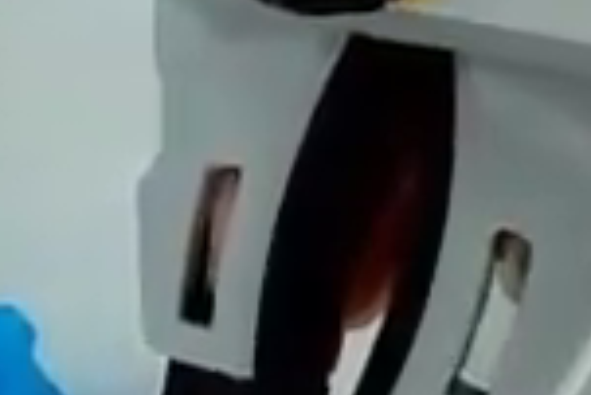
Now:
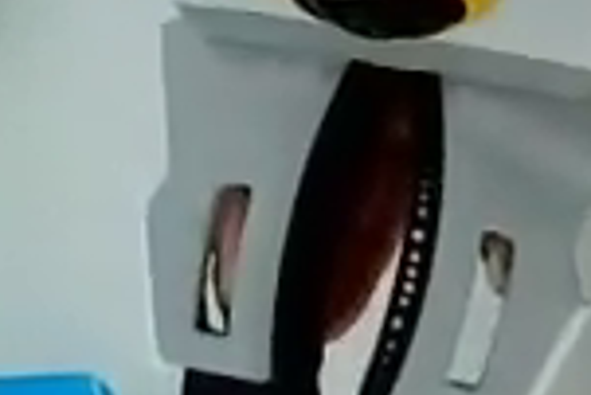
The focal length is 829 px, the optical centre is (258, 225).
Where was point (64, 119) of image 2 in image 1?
[19, 29]
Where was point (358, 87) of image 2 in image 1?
moved
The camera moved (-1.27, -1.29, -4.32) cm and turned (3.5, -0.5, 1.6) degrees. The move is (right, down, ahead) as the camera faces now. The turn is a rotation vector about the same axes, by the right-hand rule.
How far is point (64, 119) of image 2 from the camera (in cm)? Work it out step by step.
Same point in image 1: (19, 29)
Lens distortion: too large to triangulate
Depth ≈ 45.0 cm
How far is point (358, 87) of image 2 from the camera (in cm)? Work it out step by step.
Same point in image 1: it moved, so can't triangulate
Depth ≈ 15.4 cm
